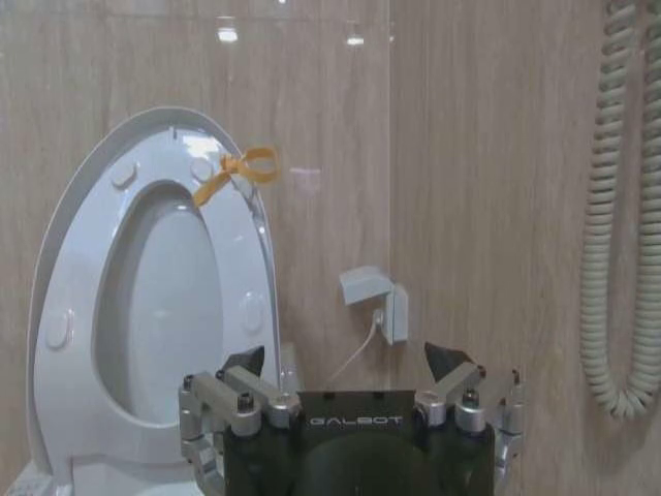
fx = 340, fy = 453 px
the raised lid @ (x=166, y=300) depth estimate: 582mm.
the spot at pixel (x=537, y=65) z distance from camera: 367mm.
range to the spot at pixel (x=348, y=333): 915mm.
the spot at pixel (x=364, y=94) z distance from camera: 863mm.
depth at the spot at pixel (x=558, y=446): 343mm.
